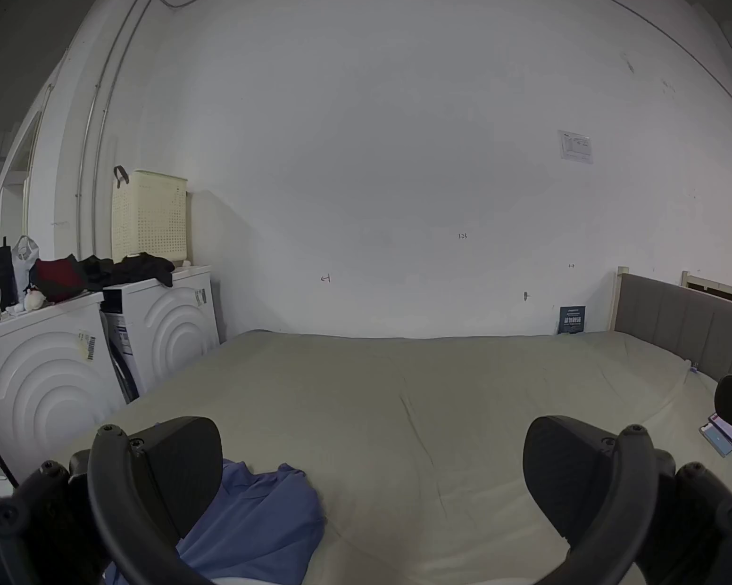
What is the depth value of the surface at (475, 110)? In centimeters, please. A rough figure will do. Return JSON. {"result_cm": 103}
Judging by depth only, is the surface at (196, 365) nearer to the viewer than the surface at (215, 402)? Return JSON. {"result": false}
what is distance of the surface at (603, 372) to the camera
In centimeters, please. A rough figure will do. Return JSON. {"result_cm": 68}
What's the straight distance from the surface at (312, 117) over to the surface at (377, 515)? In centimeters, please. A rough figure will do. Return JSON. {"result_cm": 151}
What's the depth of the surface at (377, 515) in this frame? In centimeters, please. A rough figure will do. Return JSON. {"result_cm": 35}
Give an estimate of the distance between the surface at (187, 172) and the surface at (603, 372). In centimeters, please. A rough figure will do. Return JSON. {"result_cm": 225}
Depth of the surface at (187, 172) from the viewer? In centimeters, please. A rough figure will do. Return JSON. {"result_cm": 127}
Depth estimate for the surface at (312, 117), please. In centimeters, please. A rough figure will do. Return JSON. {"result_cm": 114}
